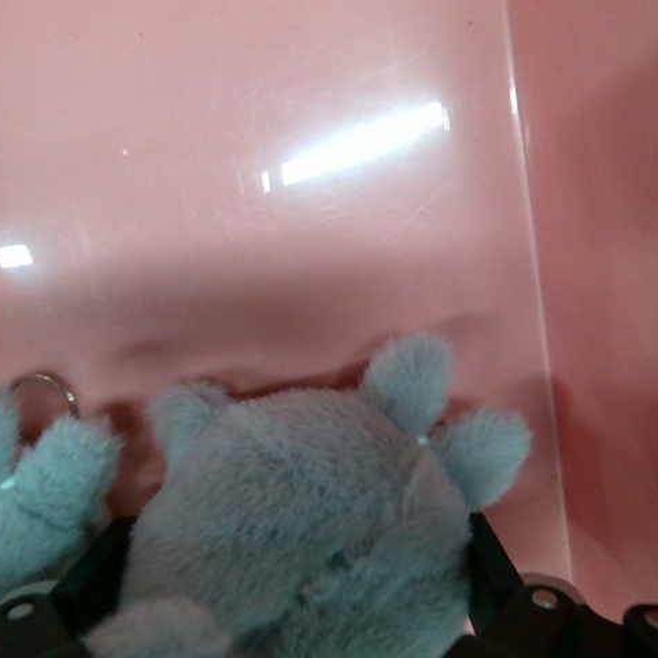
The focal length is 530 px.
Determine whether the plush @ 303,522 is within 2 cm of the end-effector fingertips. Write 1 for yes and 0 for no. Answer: 0
